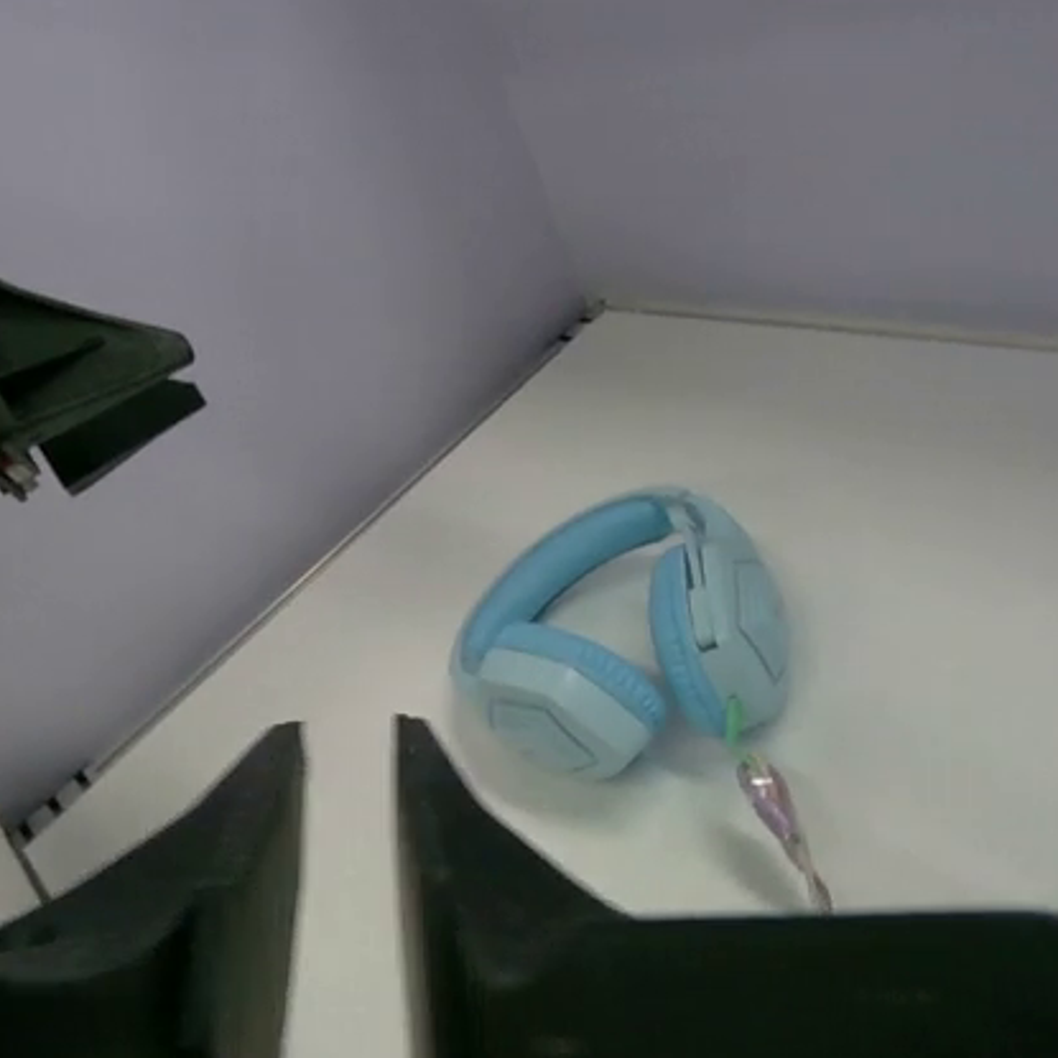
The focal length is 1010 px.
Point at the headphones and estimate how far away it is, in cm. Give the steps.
Pixel: (569, 704)
Opposite edges: (463, 688), (774, 582)
Size in pixels = √((774 − 463)² + (688 − 582)²) = 329 px
Actual size ≈ 17.1 cm
Distance = focal length × actual size / size in pixels = 1010 × 17.1 / 329 = 52.5 cm
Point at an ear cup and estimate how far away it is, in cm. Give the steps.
Pixel: (694, 692)
Opposite edges: (659, 560), (705, 732)
Size in pixels = √((705 − 659)² + (732 − 560)²) = 178 px
Actual size ≈ 9.0 cm
Distance = focal length × actual size / size in pixels = 1010 × 9.0 / 178 = 51.1 cm
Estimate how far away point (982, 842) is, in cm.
43.8
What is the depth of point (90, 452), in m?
0.457
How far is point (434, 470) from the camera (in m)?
0.867
